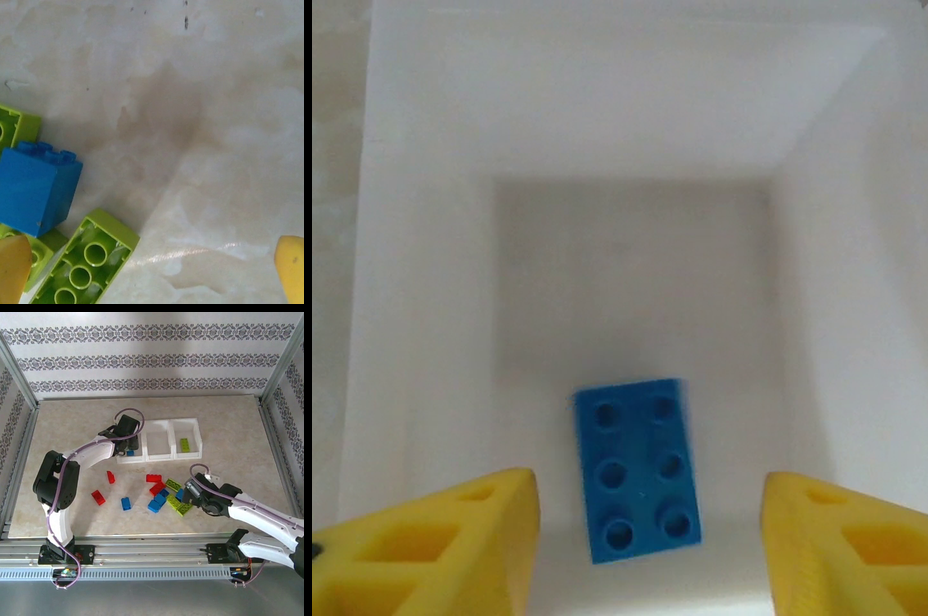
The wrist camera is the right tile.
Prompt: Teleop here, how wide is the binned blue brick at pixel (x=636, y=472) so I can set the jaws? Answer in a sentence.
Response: My estimate is 3.1 cm.

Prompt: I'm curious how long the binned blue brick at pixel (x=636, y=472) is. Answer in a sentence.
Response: That's around 4.7 cm.

